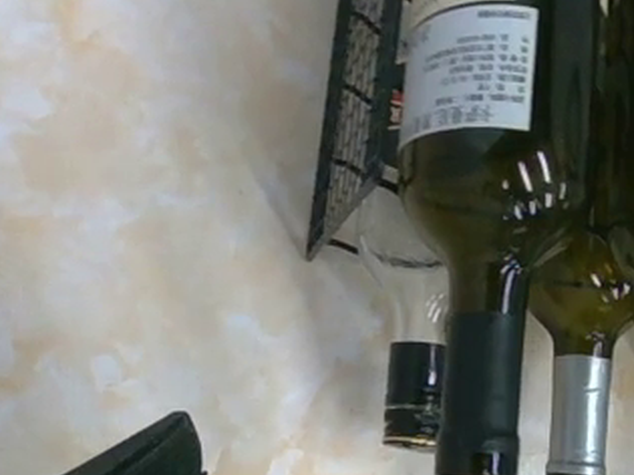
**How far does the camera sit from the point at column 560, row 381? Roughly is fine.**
16 inches

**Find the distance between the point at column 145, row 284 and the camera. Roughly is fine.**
17 inches

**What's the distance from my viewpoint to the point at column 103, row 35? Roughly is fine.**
18 inches

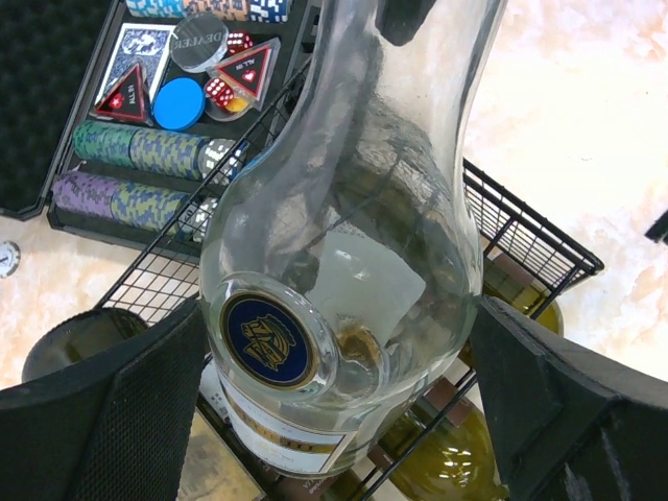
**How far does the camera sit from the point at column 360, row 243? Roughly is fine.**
4 inches

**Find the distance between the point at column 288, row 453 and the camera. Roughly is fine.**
6 inches

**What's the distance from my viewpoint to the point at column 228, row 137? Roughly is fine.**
15 inches

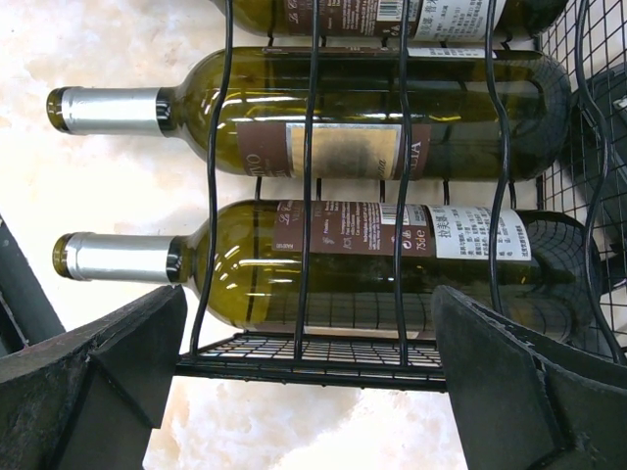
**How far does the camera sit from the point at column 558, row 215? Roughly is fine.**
9 inches

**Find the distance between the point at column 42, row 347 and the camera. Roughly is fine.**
4 inches

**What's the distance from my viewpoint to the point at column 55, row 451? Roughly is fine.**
3 inches

